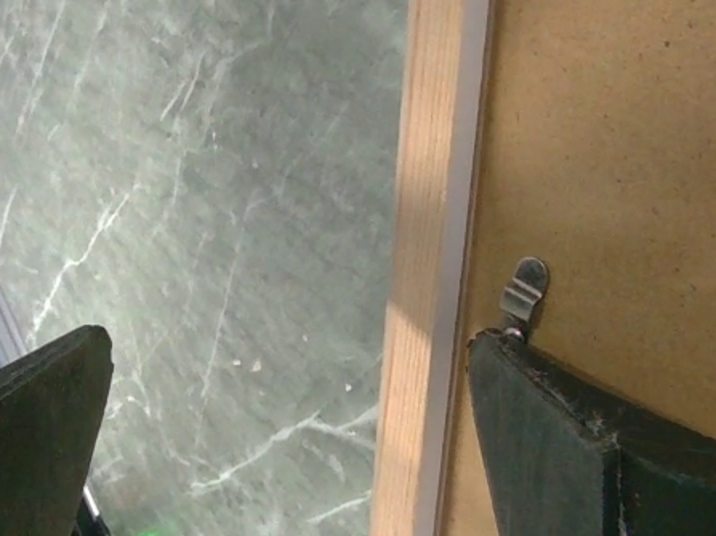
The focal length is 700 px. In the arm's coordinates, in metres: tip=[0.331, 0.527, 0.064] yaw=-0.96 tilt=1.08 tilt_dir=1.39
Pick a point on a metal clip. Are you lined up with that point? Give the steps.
Metal clip: pixel (522, 293)
Going straight down, the gripper lands at: (382, 320)
Gap right in the image ~ 0.032 m
Gap up in the image ~ 0.011 m
Image right, in the arm's axes = (cos(yaw), sin(yaw)) = (cos(-0.96), sin(-0.96)) = (0.574, -0.819)
Image up, in the arm's axes = (-sin(yaw), cos(yaw)) = (0.819, 0.574)
Move = gap right * image right + gap up * image up = 0.032 * (0.574, -0.819) + 0.011 * (0.819, 0.574) = (0.027, -0.020) m
Target = tip + move = (0.331, 0.527) + (0.027, -0.020) = (0.358, 0.507) m
Distance to move = sqrt(0.027**2 + (-0.020)**2) = 0.034 m
Lined up (within 0.02 m)? 0.034 >= 0.02, so no
